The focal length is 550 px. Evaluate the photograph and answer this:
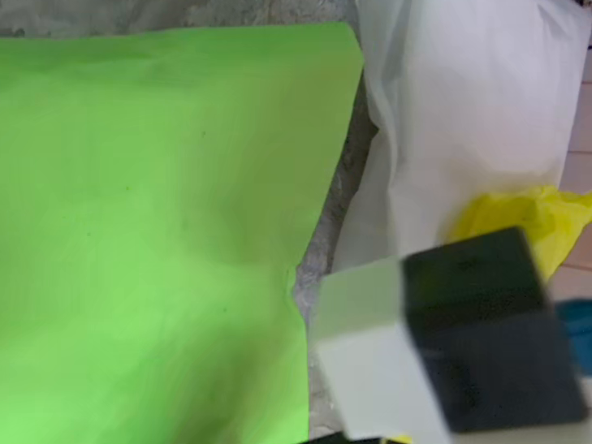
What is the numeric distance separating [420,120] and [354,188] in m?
0.04

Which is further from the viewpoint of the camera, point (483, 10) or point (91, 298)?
point (483, 10)

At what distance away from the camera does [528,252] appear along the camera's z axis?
0.474 ft

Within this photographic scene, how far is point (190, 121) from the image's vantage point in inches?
6.81

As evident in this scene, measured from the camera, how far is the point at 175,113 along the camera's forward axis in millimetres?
167

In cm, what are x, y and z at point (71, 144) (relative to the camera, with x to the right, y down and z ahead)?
(-6.0, -2.0, 13.8)

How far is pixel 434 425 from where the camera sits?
0.13 meters

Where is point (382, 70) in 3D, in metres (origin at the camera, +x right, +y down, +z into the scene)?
(0.036, -0.069, 0.300)

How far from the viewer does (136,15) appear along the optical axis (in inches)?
7.11

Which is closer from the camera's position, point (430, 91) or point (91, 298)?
point (91, 298)

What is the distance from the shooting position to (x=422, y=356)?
127 mm

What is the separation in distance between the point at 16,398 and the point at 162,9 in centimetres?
13.3

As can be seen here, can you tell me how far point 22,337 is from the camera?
0.431ft

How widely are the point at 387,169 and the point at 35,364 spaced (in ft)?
0.69

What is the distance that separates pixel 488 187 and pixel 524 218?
25 mm

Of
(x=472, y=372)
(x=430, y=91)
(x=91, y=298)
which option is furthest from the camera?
(x=430, y=91)

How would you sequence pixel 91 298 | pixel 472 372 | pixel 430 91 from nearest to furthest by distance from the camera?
pixel 472 372 < pixel 91 298 < pixel 430 91

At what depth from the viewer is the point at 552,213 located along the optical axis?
38.1 centimetres

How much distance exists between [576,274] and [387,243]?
0.47 m

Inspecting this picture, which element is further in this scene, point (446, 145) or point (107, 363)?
point (446, 145)

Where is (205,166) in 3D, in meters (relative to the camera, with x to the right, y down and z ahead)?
(-0.031, -0.017, 0.184)

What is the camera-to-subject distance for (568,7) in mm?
477
